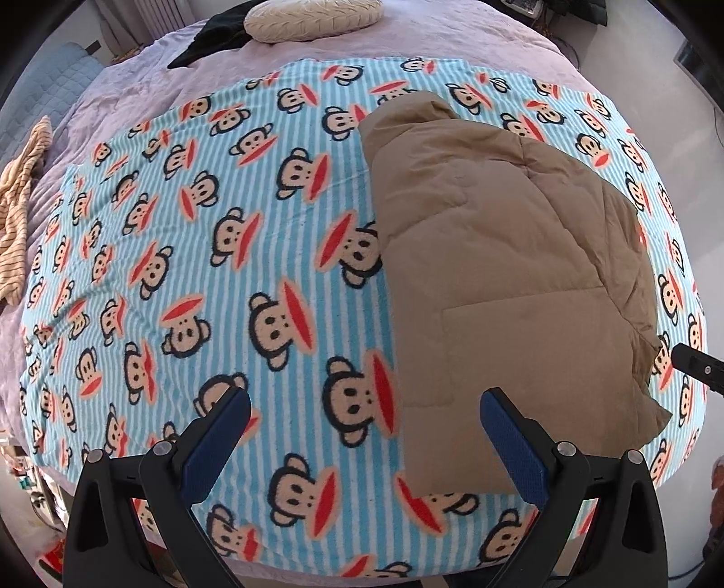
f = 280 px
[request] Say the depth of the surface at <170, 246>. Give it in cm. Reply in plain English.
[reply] Measured from the camera, the surface at <170, 246> is 31.1 cm away.
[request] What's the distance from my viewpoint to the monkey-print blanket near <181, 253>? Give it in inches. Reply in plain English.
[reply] Measured from the camera, the monkey-print blanket near <181, 253> is 12.1 in away.
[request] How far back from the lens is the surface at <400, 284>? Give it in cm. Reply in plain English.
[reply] From where the picture was taken, the surface at <400, 284> is about 19.9 cm away.
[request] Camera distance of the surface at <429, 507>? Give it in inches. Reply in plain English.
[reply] In this image, the depth of the surface at <429, 507> is roughly 8.1 in.
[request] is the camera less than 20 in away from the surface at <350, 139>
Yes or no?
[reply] yes
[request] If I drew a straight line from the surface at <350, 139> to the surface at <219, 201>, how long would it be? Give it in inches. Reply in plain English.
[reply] The Euclidean distance from the surface at <350, 139> to the surface at <219, 201> measures 7.7 in.
